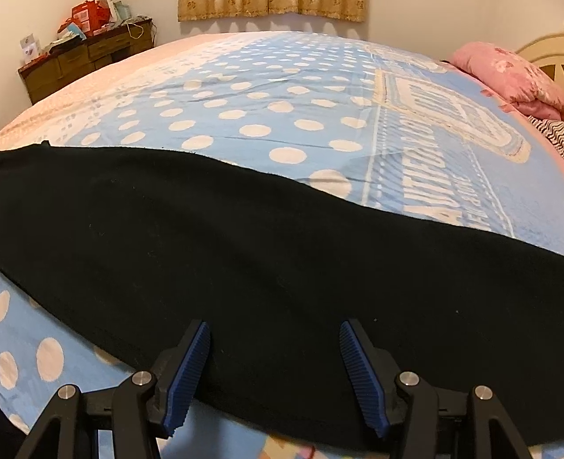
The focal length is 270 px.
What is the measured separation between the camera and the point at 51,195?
0.621 feet

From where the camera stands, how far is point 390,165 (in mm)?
221

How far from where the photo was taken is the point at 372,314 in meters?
0.12

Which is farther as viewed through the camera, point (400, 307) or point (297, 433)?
point (400, 307)

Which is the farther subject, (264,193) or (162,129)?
(162,129)

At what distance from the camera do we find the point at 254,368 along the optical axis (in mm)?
105

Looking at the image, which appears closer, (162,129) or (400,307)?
(400,307)

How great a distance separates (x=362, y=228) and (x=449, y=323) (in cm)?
7.4

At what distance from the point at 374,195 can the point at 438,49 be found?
2295 millimetres

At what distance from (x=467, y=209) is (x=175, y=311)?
21.5cm

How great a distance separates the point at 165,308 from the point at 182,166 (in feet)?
0.37

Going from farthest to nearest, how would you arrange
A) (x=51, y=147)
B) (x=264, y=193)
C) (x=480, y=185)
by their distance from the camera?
1. (x=51, y=147)
2. (x=480, y=185)
3. (x=264, y=193)

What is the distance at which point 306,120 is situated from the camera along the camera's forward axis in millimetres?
284

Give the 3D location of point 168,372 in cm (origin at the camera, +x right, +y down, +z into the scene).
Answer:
(-3.6, 4.5, 7.2)

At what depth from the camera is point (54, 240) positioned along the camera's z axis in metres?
0.16

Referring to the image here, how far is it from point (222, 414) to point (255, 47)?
87.4 centimetres

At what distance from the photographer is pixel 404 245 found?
0.14 m

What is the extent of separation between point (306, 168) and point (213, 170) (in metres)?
0.07

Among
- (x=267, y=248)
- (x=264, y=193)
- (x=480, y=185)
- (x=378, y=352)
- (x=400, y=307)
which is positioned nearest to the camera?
(x=378, y=352)

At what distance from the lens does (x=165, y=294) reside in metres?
0.13

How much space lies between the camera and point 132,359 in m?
0.11

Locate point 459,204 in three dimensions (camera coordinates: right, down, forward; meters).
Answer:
(0.141, -0.023, 0.182)

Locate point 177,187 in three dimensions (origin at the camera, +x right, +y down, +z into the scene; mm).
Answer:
(-74, -31, 182)
